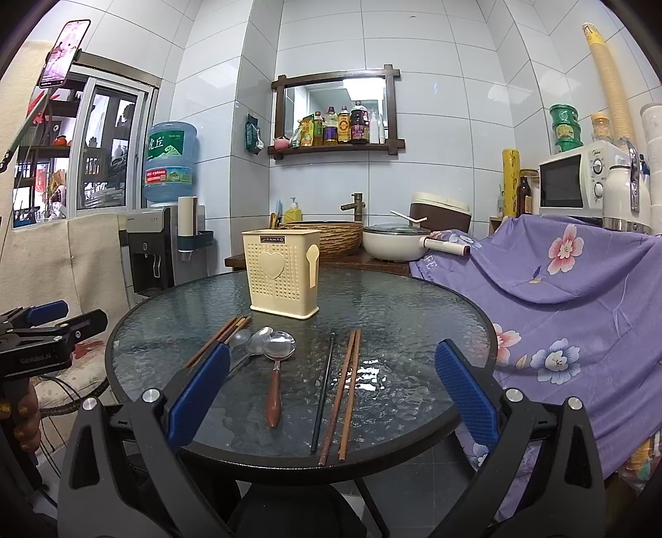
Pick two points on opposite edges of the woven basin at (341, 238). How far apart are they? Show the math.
True size ≈ 14.5 cm
Edge pixels: (322, 221), (322, 257)
Apparent size = 257 - 221 = 36 px
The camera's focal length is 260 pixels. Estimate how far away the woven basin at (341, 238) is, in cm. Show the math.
Depth = focal length × true size / apparent size = 260 × 14.5 / 36 = 104.7 cm
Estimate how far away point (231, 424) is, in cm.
19.9
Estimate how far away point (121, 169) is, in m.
0.921
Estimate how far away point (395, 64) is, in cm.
113.5
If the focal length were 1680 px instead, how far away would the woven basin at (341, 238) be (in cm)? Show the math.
Depth = focal length × true size / apparent size = 1680 × 14.5 / 36 = 676.7 cm
